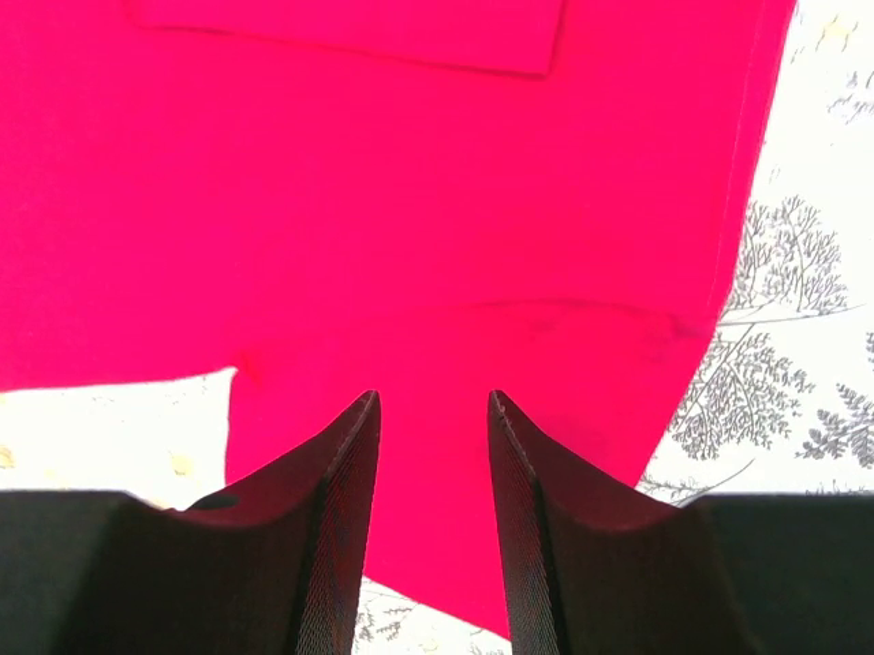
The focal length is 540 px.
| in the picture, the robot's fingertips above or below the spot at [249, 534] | Above. |
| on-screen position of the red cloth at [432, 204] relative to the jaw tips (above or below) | Above. |
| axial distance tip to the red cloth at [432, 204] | 10 centimetres. |
